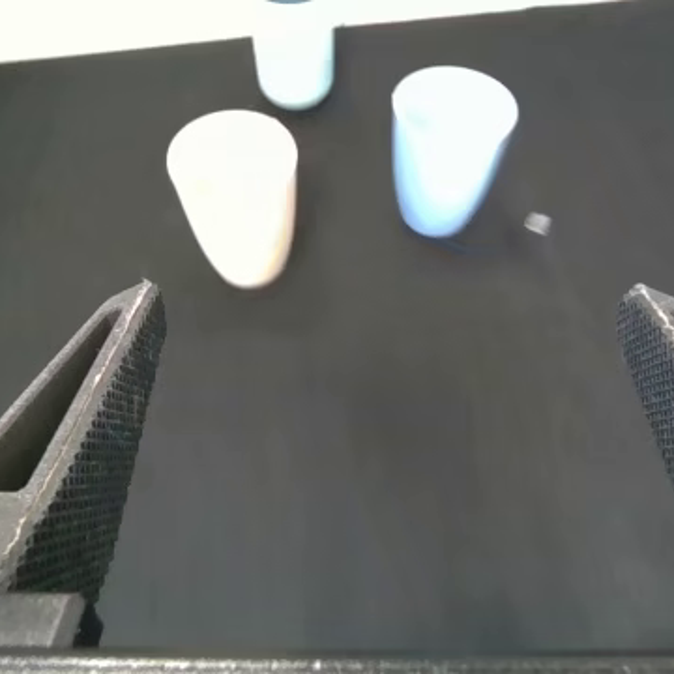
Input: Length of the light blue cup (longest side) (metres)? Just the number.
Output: 0.111
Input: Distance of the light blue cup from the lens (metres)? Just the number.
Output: 0.421
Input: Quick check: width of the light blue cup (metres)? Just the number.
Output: 0.071
